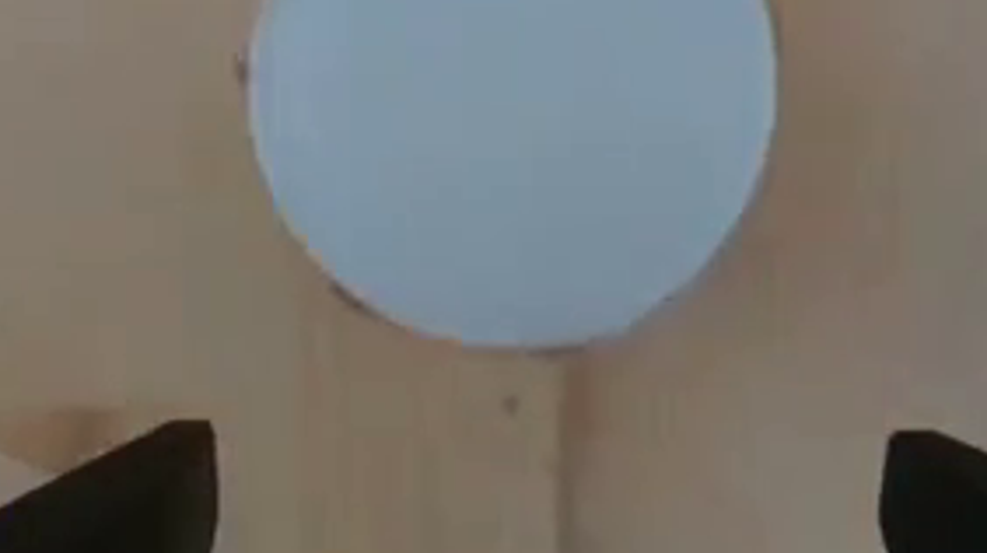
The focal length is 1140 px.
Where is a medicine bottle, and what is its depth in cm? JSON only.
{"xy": [516, 82], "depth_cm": 9.7}
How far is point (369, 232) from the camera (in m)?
0.10
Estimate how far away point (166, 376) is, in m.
0.18
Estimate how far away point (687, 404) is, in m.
0.17
